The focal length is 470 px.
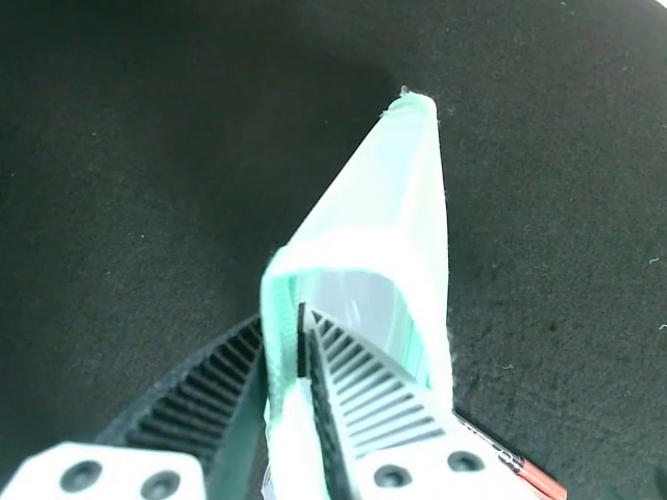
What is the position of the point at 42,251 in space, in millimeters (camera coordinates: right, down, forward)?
(-153, 4, 261)

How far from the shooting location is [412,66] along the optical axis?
28.5cm

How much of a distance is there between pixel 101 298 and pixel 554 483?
301mm

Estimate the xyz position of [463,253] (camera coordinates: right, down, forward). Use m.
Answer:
(0.087, 0.006, 0.293)

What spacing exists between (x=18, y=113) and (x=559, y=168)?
1.041 ft

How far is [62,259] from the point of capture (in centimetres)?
26.2

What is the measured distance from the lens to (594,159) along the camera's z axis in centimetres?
30.4

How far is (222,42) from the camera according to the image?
269 mm

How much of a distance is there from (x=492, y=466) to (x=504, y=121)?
26.1 cm

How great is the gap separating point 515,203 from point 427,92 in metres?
0.088

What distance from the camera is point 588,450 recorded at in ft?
1.015

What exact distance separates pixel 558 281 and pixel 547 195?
5.5 centimetres

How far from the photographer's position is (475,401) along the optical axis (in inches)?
11.71

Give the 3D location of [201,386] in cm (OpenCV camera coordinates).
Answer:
(-2.5, 3.0, 9.9)

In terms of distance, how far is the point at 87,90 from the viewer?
0.260m

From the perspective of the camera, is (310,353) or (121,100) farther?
(121,100)

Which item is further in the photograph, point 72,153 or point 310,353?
point 72,153

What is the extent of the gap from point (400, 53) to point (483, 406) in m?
0.223

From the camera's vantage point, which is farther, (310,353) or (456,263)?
(456,263)

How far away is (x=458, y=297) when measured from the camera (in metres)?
0.294

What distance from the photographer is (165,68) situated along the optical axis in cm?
26.5
